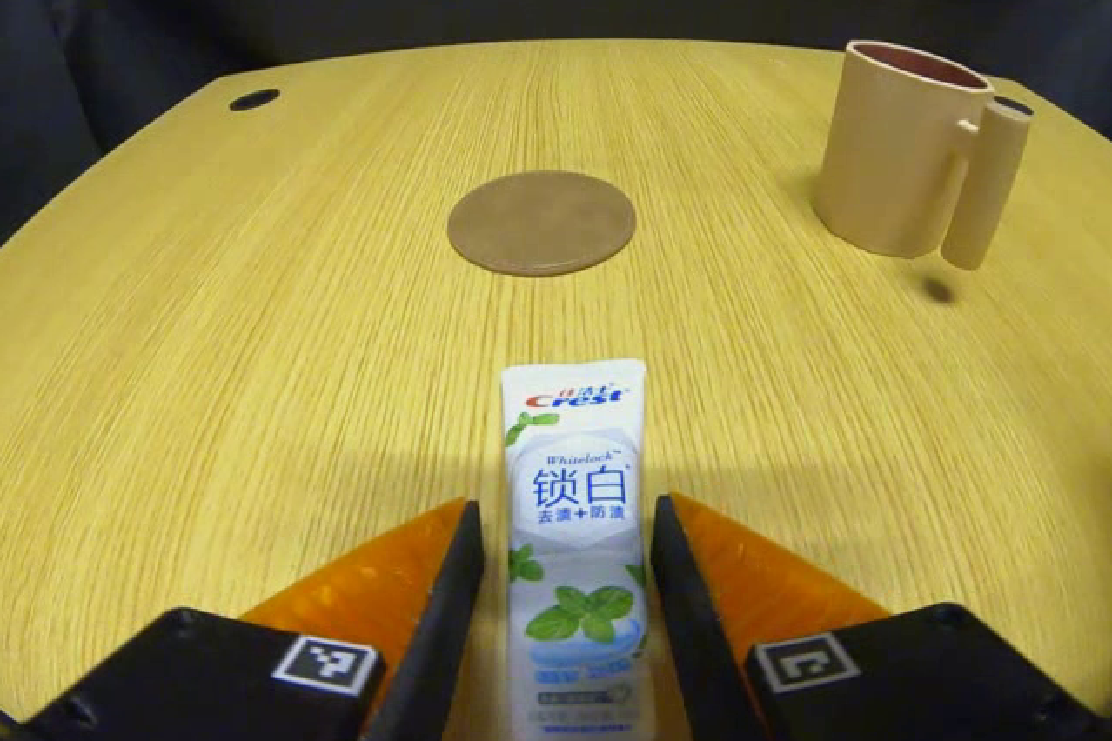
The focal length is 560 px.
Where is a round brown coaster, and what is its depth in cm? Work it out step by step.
Pixel: (540, 223)
Opposite edges: (448, 224), (636, 224)
Apparent span = 636 - 448 = 188 px
True span ≈ 9.1 cm
Distance from the camera = focal length * true span / apparent span = 560 * 9.1 / 188 = 27.1 cm
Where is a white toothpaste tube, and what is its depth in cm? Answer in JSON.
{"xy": [575, 552], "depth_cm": 13.0}
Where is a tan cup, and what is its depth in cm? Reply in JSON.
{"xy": [905, 152], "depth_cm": 20.5}
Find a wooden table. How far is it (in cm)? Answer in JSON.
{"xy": [164, 343], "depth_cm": 19.8}
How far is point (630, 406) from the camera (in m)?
0.172
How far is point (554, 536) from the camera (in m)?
0.134
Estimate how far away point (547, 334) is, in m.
0.206
